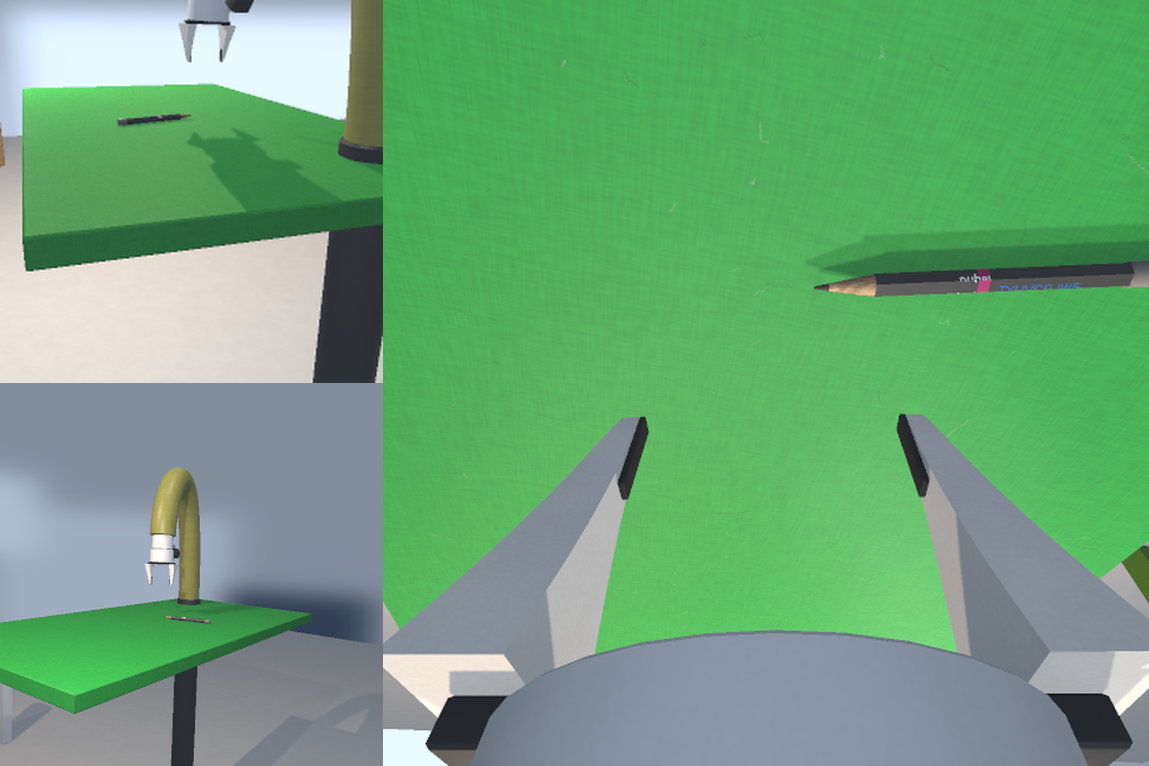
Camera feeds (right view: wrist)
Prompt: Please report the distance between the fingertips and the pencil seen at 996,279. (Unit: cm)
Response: 13.1 centimeters in a straight line.

